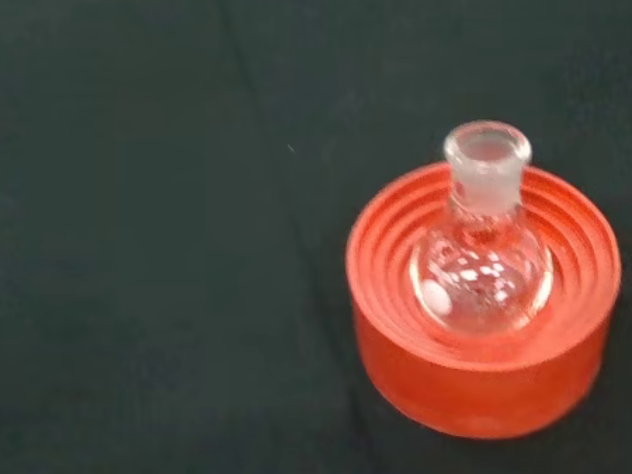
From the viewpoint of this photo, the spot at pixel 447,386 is 29.2 cm away.
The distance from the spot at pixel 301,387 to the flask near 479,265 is 8.8 cm.
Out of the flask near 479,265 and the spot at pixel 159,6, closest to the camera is the flask near 479,265.
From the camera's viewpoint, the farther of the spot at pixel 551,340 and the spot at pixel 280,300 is the spot at pixel 280,300.
